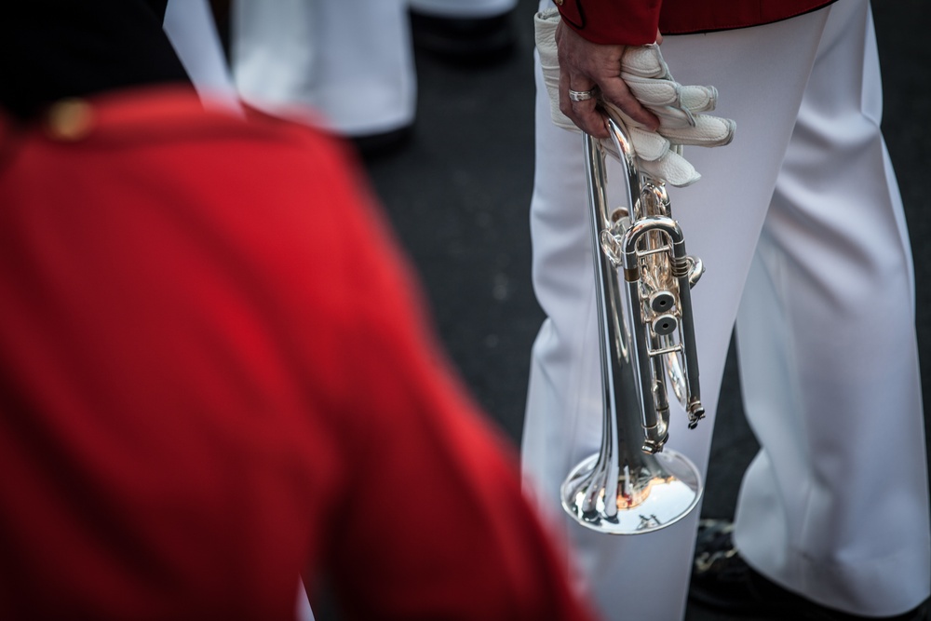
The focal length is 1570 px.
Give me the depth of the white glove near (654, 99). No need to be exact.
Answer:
about 1.2 m
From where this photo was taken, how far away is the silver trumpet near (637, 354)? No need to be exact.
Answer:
about 1.3 m
